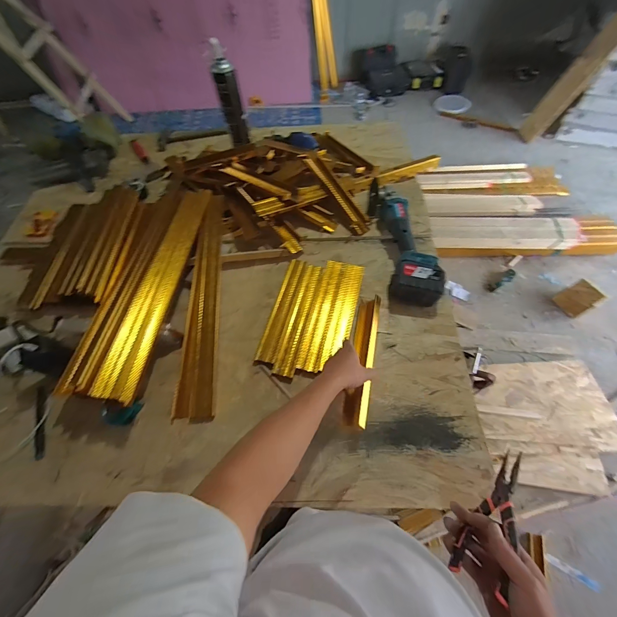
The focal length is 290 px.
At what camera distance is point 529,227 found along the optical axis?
155.2cm

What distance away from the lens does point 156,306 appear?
649 mm

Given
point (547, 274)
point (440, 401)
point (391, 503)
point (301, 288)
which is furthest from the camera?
point (547, 274)

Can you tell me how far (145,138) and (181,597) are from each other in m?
1.380

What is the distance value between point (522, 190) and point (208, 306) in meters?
2.389

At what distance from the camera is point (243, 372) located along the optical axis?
25.84 inches

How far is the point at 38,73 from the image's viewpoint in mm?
1877

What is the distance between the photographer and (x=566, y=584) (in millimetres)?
1064

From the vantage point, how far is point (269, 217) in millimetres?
796

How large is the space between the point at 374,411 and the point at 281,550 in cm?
34.0

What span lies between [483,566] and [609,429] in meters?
1.434

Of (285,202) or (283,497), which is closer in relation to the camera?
(283,497)

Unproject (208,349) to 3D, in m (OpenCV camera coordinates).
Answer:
(-0.226, 0.092, 0.654)

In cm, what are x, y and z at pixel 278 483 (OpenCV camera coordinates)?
(-3.9, 22.8, 37.6)

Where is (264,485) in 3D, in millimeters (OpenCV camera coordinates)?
(-54, 221, 360)

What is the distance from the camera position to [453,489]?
532mm

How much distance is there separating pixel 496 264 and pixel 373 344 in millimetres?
1582

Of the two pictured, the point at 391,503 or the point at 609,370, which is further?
the point at 609,370

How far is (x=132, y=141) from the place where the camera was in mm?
1097

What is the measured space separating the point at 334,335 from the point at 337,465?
0.887 feet

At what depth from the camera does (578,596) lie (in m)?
1.047

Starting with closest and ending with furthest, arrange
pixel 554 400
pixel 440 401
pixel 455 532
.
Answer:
pixel 455 532, pixel 440 401, pixel 554 400

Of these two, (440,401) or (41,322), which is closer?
(440,401)
